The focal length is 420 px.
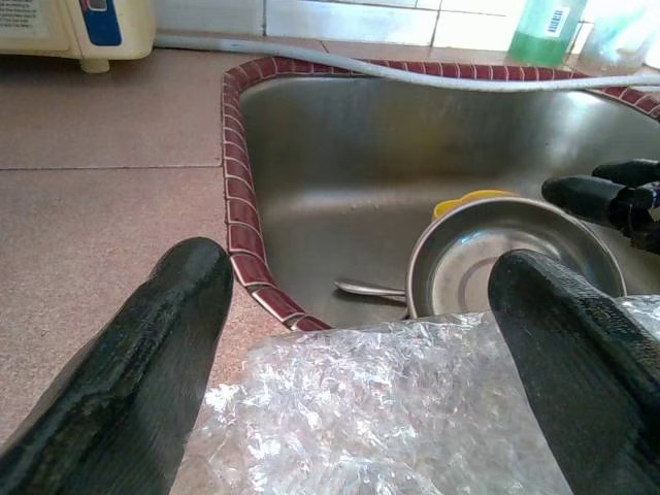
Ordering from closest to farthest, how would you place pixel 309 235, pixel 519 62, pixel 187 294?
pixel 187 294, pixel 309 235, pixel 519 62

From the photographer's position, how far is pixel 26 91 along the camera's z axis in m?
0.270

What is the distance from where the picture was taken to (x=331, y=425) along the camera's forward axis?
0.093 metres

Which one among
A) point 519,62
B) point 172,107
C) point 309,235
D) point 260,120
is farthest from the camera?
point 519,62

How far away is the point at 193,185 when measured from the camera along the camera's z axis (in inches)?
8.35

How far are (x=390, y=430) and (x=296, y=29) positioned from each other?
44.1 centimetres

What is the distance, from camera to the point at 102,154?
0.737 feet

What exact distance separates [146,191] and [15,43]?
5.75 inches

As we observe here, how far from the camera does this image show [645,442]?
56 millimetres

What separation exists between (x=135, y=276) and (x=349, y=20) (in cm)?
39.5

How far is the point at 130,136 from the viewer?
24.3 cm

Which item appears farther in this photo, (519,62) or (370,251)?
(519,62)

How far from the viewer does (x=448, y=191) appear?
48.9cm

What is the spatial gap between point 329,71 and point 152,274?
1.145 feet

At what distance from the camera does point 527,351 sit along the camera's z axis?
0.286 feet

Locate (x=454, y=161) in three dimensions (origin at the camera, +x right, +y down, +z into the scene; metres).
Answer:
(0.140, -0.100, 0.472)

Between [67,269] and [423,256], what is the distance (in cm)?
26.0

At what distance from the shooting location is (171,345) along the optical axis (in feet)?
0.222

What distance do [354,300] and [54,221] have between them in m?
0.245

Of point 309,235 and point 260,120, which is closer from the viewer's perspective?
point 260,120

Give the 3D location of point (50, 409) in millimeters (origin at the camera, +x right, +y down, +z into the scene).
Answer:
(-37, 21, 53)

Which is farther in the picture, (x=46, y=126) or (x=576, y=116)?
(x=576, y=116)

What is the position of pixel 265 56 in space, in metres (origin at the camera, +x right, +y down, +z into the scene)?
(-0.062, -0.178, 0.381)
